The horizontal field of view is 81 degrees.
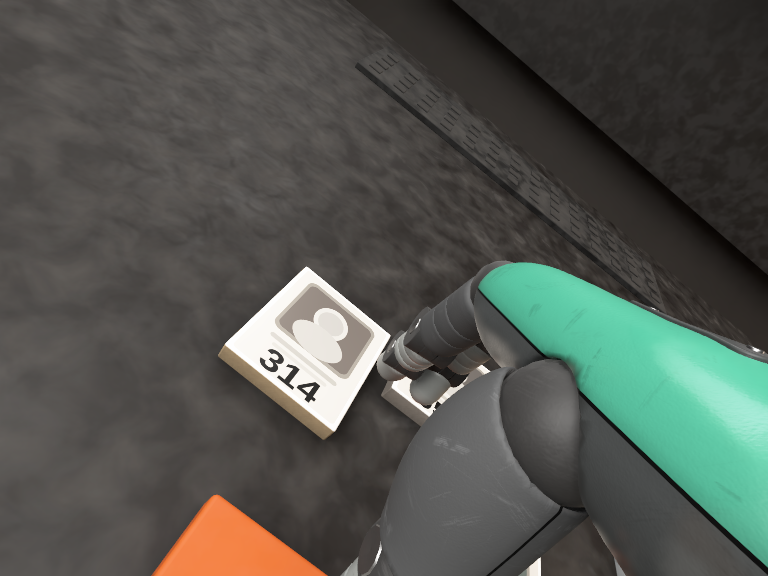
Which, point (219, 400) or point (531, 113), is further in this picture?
point (531, 113)

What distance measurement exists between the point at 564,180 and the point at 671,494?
1806 mm

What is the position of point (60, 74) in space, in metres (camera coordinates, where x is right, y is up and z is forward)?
(-0.350, 0.231, 0.484)

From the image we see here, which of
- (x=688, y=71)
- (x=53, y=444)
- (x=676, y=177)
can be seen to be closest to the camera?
(x=53, y=444)

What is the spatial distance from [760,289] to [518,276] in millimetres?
2109

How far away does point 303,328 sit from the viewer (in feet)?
1.411

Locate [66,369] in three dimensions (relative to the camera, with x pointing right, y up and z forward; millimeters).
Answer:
(-227, -58, 319)

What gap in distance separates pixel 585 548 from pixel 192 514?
41.9cm

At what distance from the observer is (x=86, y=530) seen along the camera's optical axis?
0.274 meters

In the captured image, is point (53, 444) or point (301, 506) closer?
point (53, 444)

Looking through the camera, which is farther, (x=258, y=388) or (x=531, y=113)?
(x=531, y=113)

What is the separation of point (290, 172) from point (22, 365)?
385 mm

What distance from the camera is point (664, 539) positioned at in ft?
0.211

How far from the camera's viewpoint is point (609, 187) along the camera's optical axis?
1.661 m

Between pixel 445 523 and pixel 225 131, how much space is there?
59.0 centimetres

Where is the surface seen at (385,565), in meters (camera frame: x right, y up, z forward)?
(0.000, -0.068, 0.109)

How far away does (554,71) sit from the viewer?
1.416m

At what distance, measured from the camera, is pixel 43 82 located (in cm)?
46.4

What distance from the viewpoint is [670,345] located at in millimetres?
81

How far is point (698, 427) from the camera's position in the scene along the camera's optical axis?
0.066 metres

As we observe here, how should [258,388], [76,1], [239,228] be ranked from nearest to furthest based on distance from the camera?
[258,388] < [239,228] < [76,1]

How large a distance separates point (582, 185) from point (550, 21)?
59.1 centimetres

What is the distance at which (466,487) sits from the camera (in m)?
0.093
